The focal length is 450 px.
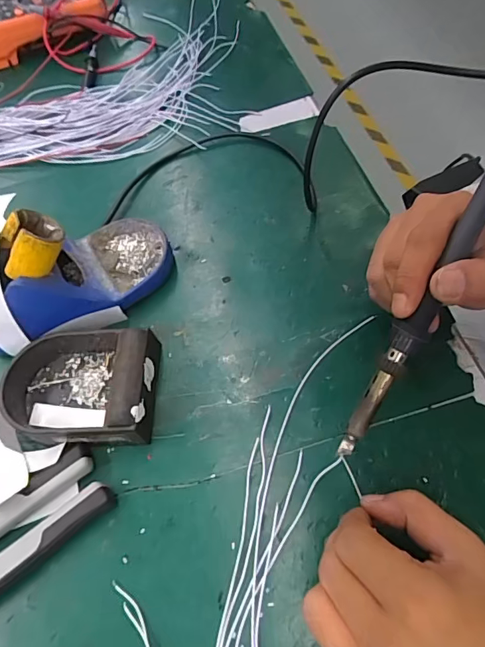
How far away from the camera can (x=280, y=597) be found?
26.9 centimetres

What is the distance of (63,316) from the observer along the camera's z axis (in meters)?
0.337

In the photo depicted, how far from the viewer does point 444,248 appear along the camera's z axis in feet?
0.820

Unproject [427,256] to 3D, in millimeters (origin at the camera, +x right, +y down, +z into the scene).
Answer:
(103, -38, 247)

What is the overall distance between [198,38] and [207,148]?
0.185m

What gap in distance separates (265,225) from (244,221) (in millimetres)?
20

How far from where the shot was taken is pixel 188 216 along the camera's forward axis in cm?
41.3

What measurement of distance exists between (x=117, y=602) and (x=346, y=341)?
221 mm

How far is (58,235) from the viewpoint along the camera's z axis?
0.319 meters

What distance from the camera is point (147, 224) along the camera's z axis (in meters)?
0.388

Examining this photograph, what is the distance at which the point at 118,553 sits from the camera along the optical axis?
290 mm

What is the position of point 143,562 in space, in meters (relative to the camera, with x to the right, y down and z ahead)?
(-0.059, 0.144, 0.286)

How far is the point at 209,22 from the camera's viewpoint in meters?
0.552

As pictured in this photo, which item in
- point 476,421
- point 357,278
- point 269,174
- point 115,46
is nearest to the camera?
point 476,421

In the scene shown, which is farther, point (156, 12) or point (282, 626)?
point (156, 12)

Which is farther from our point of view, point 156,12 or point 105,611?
point 156,12

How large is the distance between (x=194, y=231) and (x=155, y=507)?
22.5 cm

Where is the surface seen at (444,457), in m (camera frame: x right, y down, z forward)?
(0.131, 0.086, 0.294)

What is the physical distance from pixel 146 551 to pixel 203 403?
0.319ft

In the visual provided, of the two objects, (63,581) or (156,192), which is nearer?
(63,581)

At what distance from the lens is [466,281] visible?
240 millimetres

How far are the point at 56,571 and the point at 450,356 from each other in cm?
29.5

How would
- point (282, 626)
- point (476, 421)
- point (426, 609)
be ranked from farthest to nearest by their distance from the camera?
1. point (476, 421)
2. point (282, 626)
3. point (426, 609)
